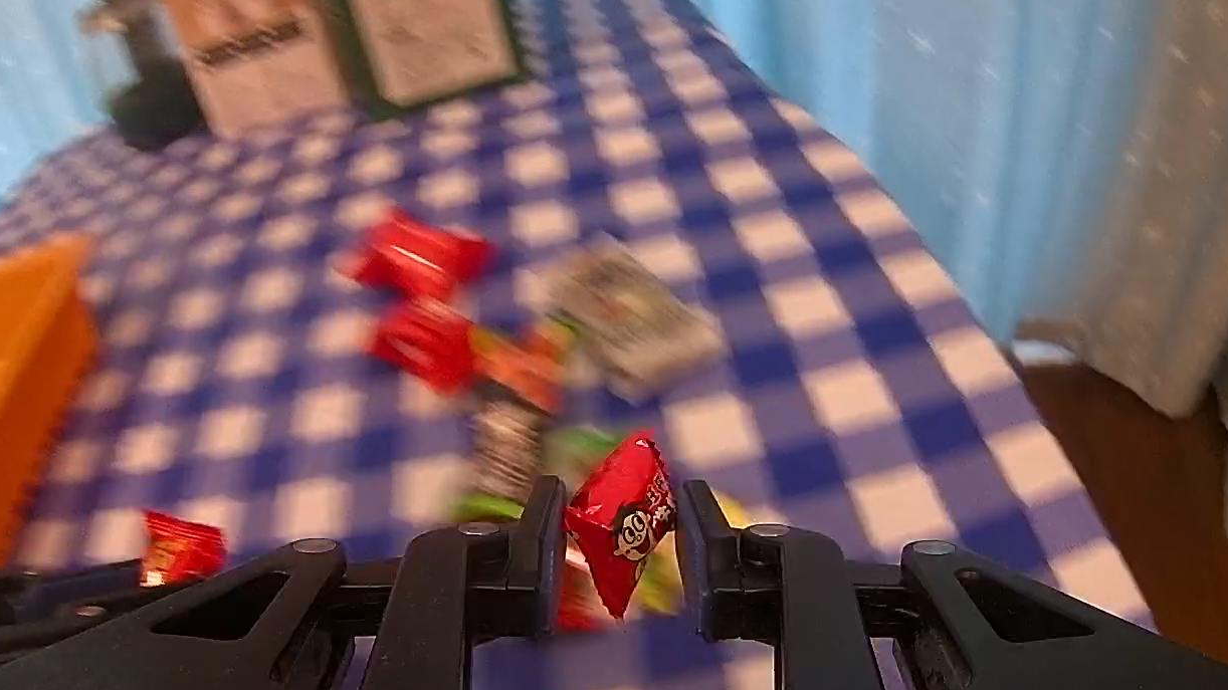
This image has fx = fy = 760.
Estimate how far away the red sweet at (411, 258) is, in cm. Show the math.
Real span ≈ 3.7 cm
Endpoints: (400, 291), (424, 223)
Span in the image = √((424 - 400)² + (291 - 223)²) = 72 px
Depth = focal length × real span / span in the image = 760 × 3.7 / 72 = 39.1 cm
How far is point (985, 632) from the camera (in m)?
0.066
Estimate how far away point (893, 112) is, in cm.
84.9
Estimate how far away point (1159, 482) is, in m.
0.982
